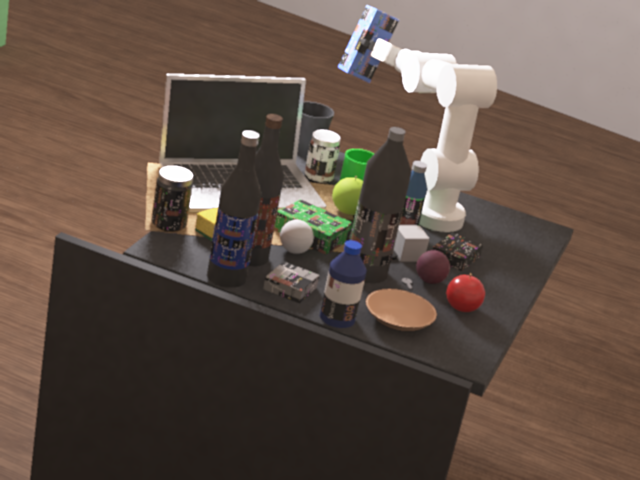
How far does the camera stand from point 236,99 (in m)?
3.032

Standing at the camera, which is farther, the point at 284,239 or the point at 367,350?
the point at 284,239

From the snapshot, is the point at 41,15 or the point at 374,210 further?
the point at 41,15

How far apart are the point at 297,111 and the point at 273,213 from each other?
0.486 meters

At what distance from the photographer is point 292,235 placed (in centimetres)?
274.6

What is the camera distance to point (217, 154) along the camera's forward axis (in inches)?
120.46

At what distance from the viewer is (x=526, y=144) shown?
5213 millimetres

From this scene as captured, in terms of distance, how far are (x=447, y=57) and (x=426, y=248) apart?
52.6 cm

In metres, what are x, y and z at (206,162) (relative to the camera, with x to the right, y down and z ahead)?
(-0.249, -0.170, 3.057)

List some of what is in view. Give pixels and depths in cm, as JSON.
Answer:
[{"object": "box", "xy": [320, 224], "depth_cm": 282.1}, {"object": "jar", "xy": [172, 199], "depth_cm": 273.2}]

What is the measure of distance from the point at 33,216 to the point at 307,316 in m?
1.680

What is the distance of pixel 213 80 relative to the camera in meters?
2.997

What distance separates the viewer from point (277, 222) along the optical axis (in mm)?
2847

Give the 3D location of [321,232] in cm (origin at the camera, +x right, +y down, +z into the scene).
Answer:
(0.3, -1.5, 279.2)

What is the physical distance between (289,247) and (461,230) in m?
0.452

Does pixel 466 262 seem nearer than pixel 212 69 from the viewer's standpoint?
Yes

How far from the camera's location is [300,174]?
309.0 cm

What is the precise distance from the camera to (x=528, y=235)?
3056 millimetres
